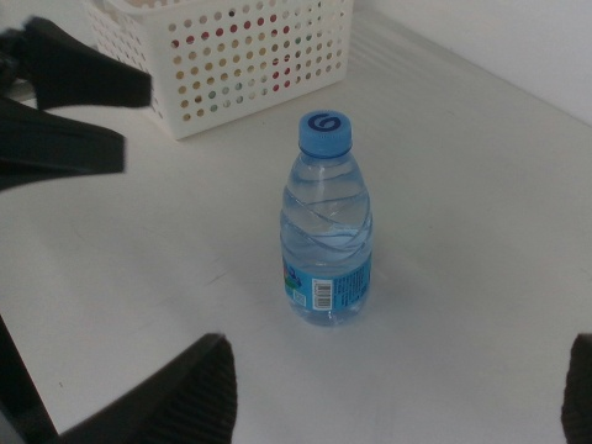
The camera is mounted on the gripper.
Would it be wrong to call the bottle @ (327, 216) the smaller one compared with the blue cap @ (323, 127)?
Yes

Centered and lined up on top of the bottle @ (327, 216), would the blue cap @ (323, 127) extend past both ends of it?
No

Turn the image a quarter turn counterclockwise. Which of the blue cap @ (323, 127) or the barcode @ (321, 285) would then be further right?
The barcode

